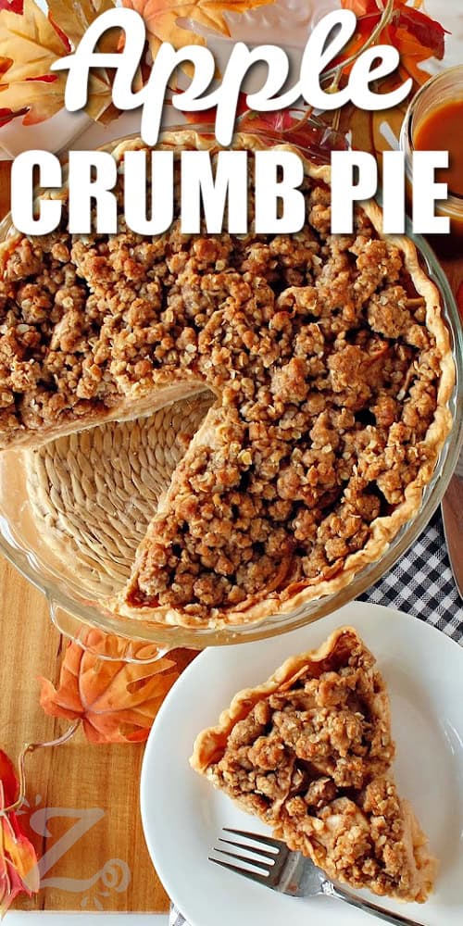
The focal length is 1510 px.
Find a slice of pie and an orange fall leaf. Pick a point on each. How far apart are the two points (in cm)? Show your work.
Slice of pie: pixel (323, 768), depth ≈ 73.2 cm
Orange fall leaf: pixel (110, 688), depth ≈ 80.9 cm
Offset across the image ≈ 11.3 cm
Depth offset = 80.9 - 73.2 = 7.7 cm
Distance = sqrt(offset across the image^2 + depth offset^2) = sqrt(11.3^2 + 7.7^2) = 13.7 cm
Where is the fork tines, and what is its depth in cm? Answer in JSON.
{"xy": [257, 849], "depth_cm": 76.1}
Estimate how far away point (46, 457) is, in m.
0.750
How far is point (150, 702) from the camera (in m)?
0.808
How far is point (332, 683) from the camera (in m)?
0.738
